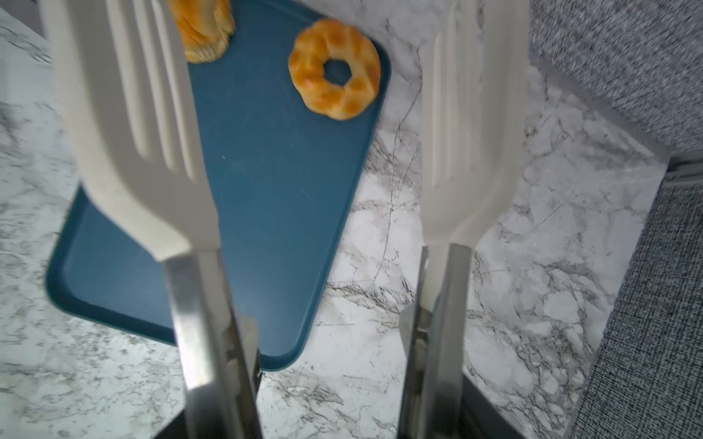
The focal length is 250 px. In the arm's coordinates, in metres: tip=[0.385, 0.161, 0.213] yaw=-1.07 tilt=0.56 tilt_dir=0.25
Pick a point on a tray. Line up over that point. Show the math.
Tray: pixel (284, 157)
Spot straight below the gripper: (312, 270)
Gap right in the picture ≈ -0.033 m
Gap up in the picture ≈ 0.121 m
Picture right, in the arm's axes = (cos(yaw), sin(yaw)) = (cos(-1.07), sin(-1.07)) = (0.480, -0.877)
Picture up, in the arm's axes = (-sin(yaw), cos(yaw)) = (0.877, 0.480)
Move = gap right * picture right + gap up * picture up = -0.033 * (0.480, -0.877) + 0.121 * (0.877, 0.480) = (0.090, 0.087) m
Target = tip + move = (0.385, 0.161) + (0.090, 0.087) = (0.475, 0.248) m
Length of the move = sqrt(0.090^2 + 0.087^2) = 0.125 m
Lined up before moving (within 0.02 m)? 0.125 >= 0.02, so no
